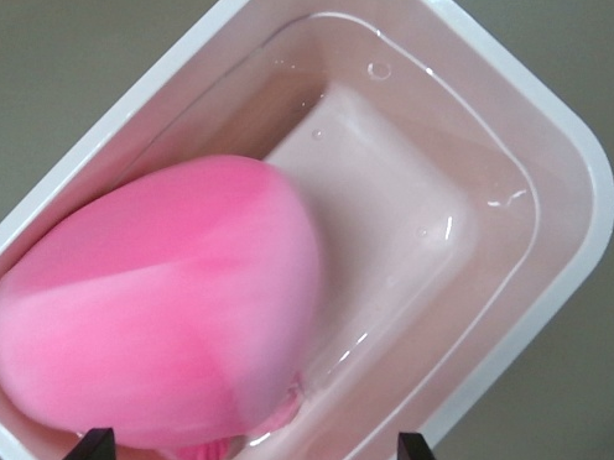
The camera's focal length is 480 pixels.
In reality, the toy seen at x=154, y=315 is 18.7 centimeters wide.
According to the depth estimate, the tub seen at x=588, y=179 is 24.6 centimeters from the camera.
